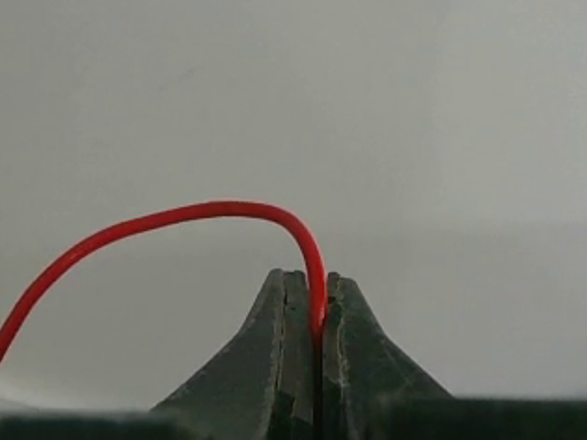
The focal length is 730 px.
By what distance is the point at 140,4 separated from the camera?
38.2cm

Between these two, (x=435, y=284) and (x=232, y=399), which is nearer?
(x=232, y=399)

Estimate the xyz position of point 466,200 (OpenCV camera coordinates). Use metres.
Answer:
(0.137, -0.016, 0.574)

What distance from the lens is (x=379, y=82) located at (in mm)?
456

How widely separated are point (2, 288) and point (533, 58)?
41.2 cm

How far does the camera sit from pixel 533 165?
552mm

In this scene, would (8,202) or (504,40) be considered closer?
(504,40)

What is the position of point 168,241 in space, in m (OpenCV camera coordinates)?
(-0.091, 0.015, 0.544)

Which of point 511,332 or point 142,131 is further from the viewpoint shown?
point 511,332

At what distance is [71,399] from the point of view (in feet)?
2.340

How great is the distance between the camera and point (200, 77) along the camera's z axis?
42.8 cm

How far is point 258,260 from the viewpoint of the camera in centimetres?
58.4

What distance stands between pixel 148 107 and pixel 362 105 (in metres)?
0.135

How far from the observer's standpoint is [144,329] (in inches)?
25.04

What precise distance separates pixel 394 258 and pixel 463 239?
0.199 feet

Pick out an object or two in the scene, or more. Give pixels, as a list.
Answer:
- thin red wire (140, 228)

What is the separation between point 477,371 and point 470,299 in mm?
178

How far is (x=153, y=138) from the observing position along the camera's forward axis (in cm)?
46.0
